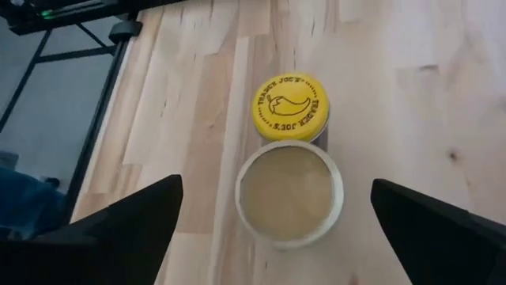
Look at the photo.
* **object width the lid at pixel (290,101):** 1.8 in
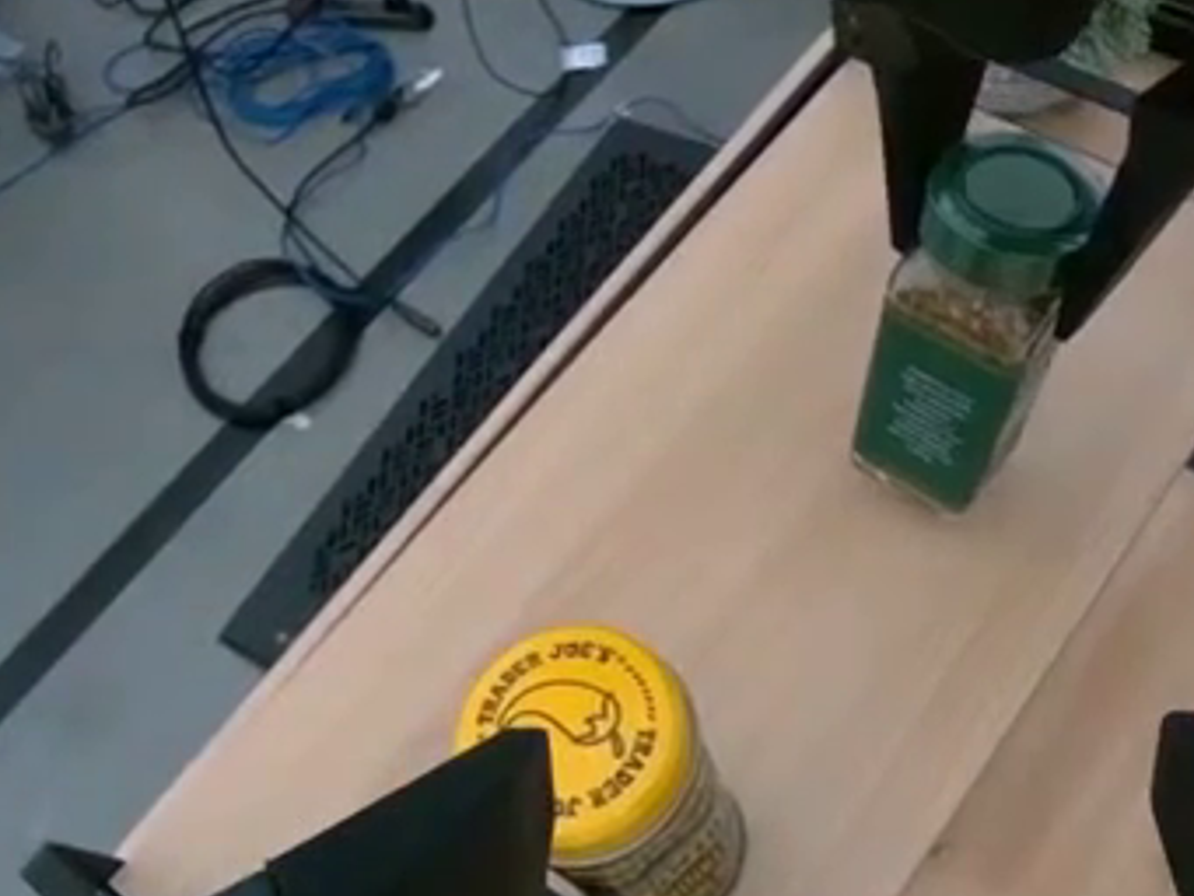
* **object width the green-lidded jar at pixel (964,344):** 1.7 in
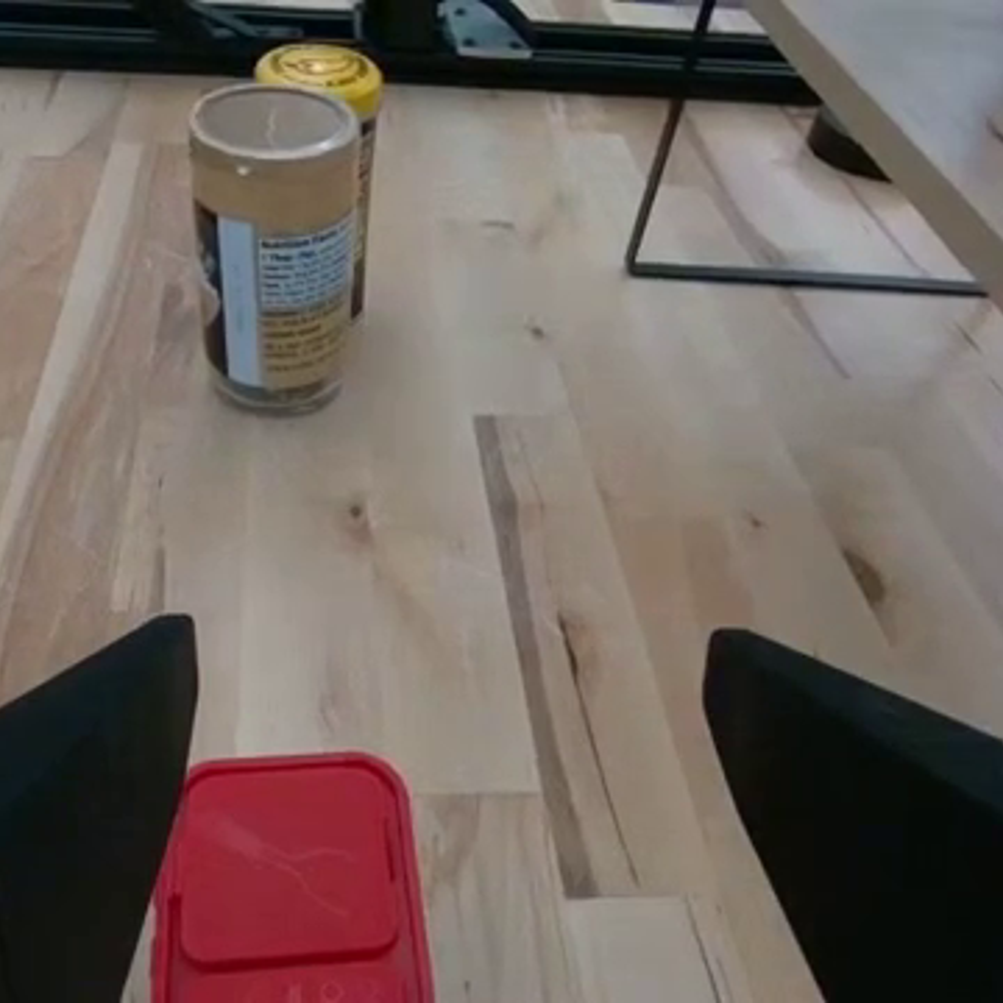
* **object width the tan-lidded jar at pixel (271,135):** 2.1 in
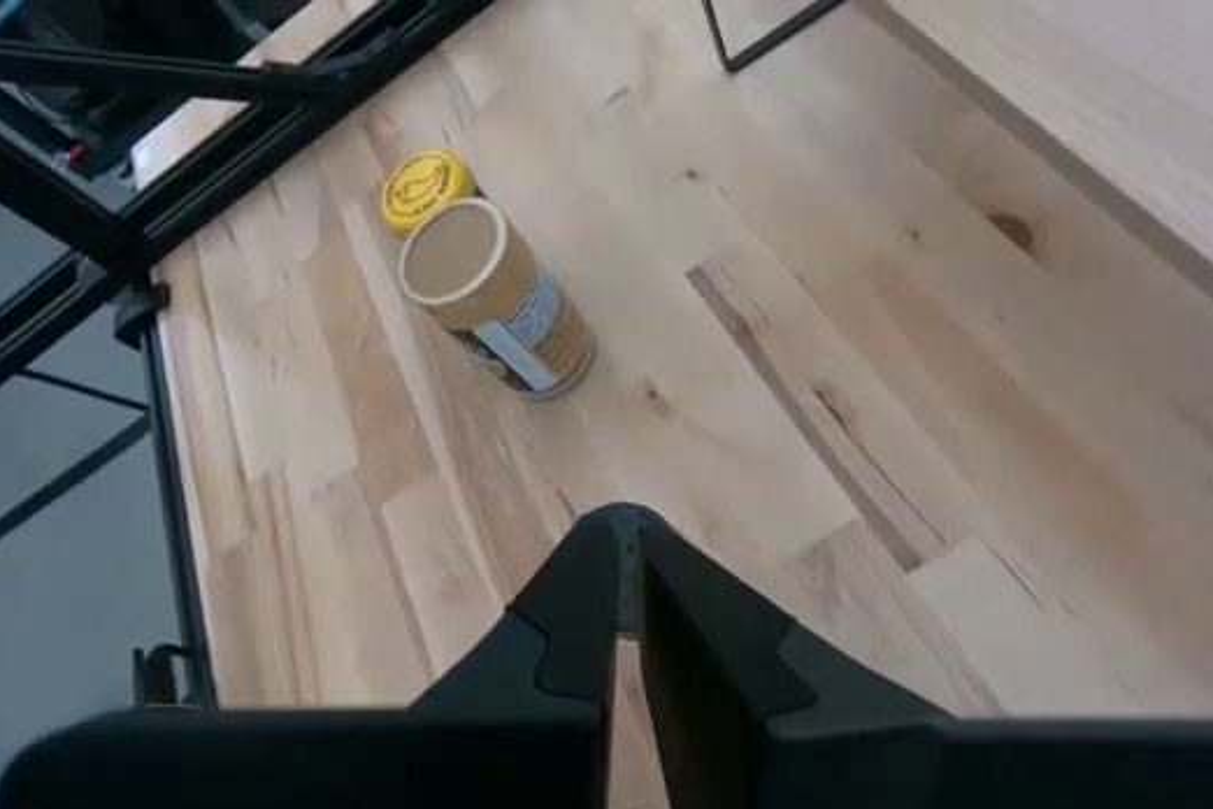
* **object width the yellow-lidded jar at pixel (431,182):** 1.9 in
